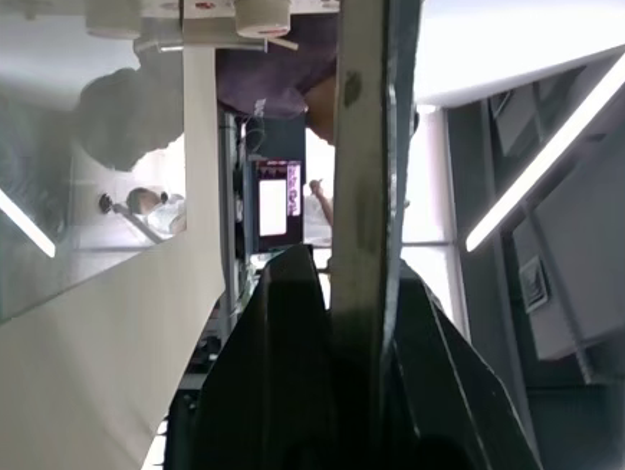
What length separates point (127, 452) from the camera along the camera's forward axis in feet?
1.002

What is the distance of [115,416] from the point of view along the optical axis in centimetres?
28.8

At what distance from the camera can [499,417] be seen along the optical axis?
0.207 feet

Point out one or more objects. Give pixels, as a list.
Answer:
- door (71, 112)

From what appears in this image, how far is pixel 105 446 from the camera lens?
0.271m

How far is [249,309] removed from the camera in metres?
0.072

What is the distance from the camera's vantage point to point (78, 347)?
0.234 meters

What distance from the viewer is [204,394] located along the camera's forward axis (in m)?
0.063
